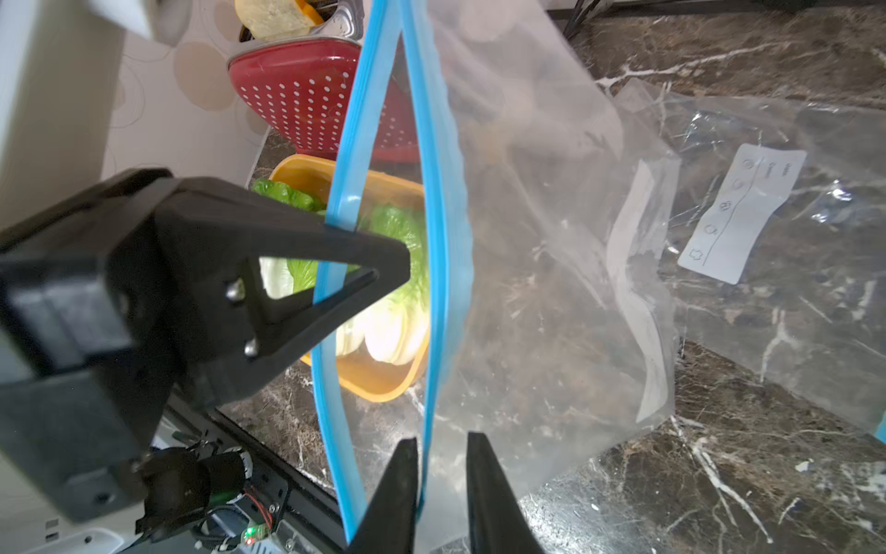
The white label at [764, 171] — how much sideways and how much up or down to line up?
[A] 34 centimeters to the left, then 3 centimeters down [B] 34 centimeters to the right, then 3 centimeters up [C] 34 centimeters to the left, then 3 centimeters up [D] 34 centimeters to the right, then 3 centimeters down
Answer:
B
Tell me whether the jaws would still fall short of the white label at [764, 171] once pushed 20 centimeters along their axis.
[A] No [B] Yes
Answer:
B
